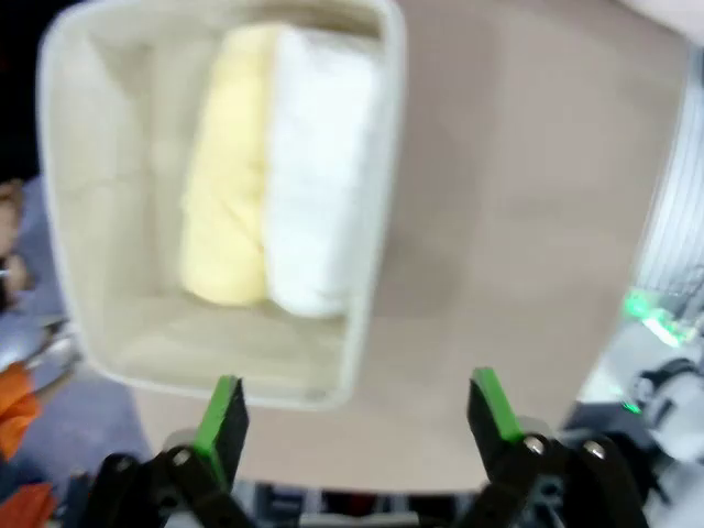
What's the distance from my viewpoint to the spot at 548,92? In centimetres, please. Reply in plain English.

Somewhere near 30.4 cm.

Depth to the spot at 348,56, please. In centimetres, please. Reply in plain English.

Roughly 19.5 cm from the viewpoint.

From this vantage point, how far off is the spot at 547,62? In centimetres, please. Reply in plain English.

Roughly 29.1 cm from the viewpoint.

